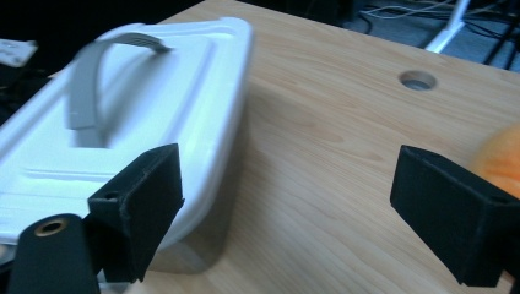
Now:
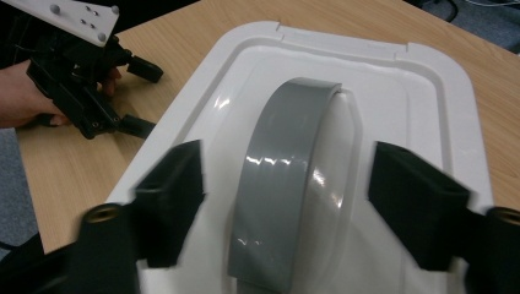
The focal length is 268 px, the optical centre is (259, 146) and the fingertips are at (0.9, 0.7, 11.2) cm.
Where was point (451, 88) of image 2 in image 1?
[238, 36]
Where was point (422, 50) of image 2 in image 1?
[228, 19]
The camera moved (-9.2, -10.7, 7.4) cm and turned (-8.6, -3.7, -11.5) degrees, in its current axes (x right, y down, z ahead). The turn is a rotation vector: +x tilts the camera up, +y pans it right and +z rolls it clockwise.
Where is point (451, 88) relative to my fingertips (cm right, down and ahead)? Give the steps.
Same point in image 1: (238, 36)
Lens distortion: small
With the camera's turn undone = (238, 36) rotated by (8.6, 3.7, 11.5) degrees = (283, -15)
Shift in x = 283 − 451 = -168 px
Pixels from centre = 283 − 259 = 24 px
Depth = (focal length × move right − pixels from centre × move ahead) ÷ shift = (268 × (-9.2) − 24 × 7.4) ÷ (-168) = (-2465.6 − 177.6) ÷ (-168) = -2643.2 ÷ (-168) = 15.7 cm
Right of the camera ≈ 11.4 cm
Down from the camera ≈ -3.5 cm
Offset = (right, down, depth) − fingertips = (11.4, -3.5, 15.7) − (0.9, 0.7, 11.2) = (10.5, -4.2, 4.5) cm
Between the fingers? no
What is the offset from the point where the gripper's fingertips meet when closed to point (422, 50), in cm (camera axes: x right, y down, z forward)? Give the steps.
Same point in image 1: (228, 19)
Lens distortion: small
With the camera's turn undone = (228, 19) rotated by (8.6, 3.7, 11.5) degrees = (276, -36)
Shift in x = 276 − 422 = -146 px
Pixels from centre = 276 − 259 = 17 px
Depth = (focal length × move right − pixels from centre × move ahead) ÷ shift = (268 × (-9.2) − 17 × 7.4) ÷ (-146) = (-2465.6 − 125.8) ÷ (-146) = -2591.4 ÷ (-146) = 17.7 cm
Right of the camera ≈ 10.9 cm
Down from the camera ≈ -6.5 cm
Offset = (right, down, depth) − fingertips = (10.9, -6.5, 17.7) − (0.9, 0.7, 11.2) = (10.0, -7.2, 6.5) cm
Between the fingers? no
